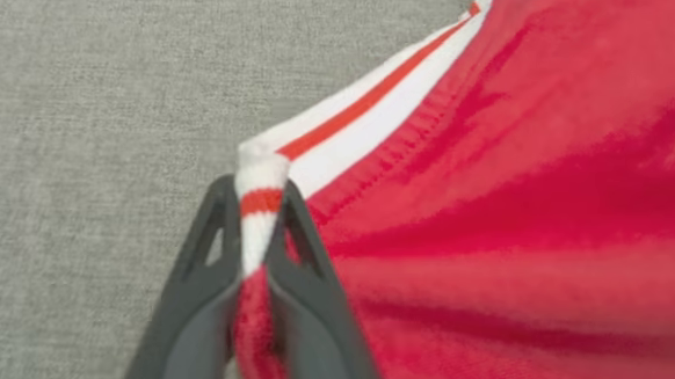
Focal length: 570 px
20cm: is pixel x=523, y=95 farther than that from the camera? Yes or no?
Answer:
no
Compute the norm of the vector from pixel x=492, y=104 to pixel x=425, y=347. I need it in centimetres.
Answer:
7.0
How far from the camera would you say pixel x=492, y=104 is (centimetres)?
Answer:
16.5
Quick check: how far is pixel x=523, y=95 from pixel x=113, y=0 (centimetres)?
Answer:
14.4
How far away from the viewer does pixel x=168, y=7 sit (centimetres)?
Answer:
19.9
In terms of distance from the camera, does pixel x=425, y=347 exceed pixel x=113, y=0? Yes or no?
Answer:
no
